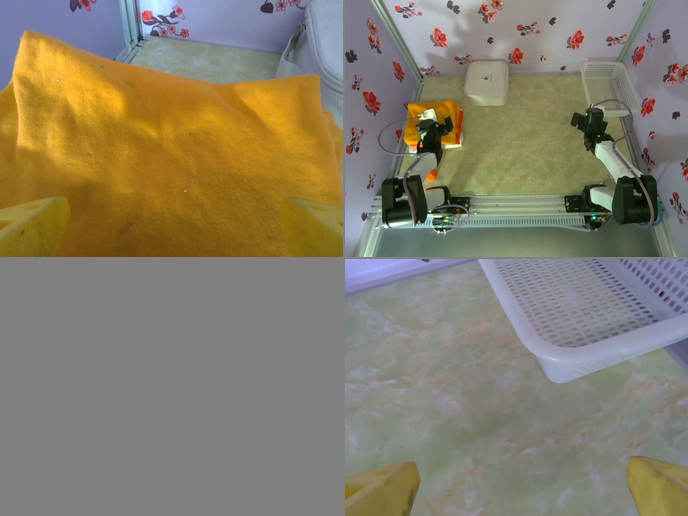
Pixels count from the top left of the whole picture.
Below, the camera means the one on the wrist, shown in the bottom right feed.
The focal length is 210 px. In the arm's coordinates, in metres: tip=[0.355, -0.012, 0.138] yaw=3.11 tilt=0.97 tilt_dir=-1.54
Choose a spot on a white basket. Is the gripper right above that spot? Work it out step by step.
White basket: pixel (586, 317)
Spot straight below the gripper: (534, 490)
Gap right in the picture ≈ 0.086 m
Gap up in the picture ≈ 0.218 m
Picture right, in the arm's axes = (cos(yaw), sin(yaw)) = (cos(3.11), sin(3.11)) = (-1.000, 0.032)
Picture up, in the arm's axes = (-sin(yaw), cos(yaw)) = (-0.032, -1.000)
Move = gap right * picture right + gap up * picture up = 0.086 * (-1.000, 0.032) + 0.218 * (-0.032, -1.000) = (-0.093, -0.215) m
Goal = tip + move = (0.355, -0.012) + (-0.093, -0.215) = (0.262, -0.227) m
Distance to move = sqrt((-0.093)^2 + (-0.215)^2) = 0.234 m
Lined up (within 0.02 m)? 0.234 >= 0.02, so no
